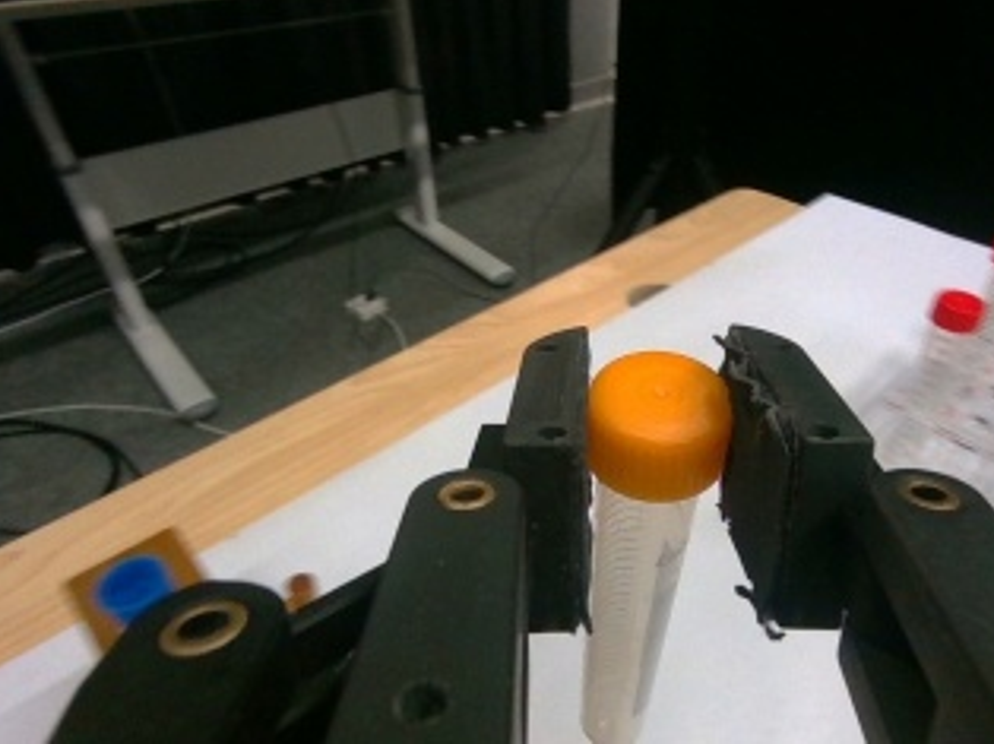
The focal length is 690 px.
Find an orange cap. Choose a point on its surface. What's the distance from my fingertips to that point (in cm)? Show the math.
Where the fingertips would meet: pixel (650, 410), depth ≈ 11.4 cm
Orange cap: pixel (656, 422), depth ≈ 8.7 cm
Ahead = object depth - fingertip depth = 8.7 - 11.4 = -2.7 cm
Right of the fingertips ≈ -0.1 cm
Down from the fingertips ≈ 0.0 cm
Distance = √(ahead² + right² + down²) = √((-2.7)² + (-0.1)² + 0.0²) = 2.7 cm
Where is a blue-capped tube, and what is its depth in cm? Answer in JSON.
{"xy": [131, 590], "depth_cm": 18.1}
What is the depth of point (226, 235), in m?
1.911
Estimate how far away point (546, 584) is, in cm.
7.9
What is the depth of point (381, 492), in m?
0.371
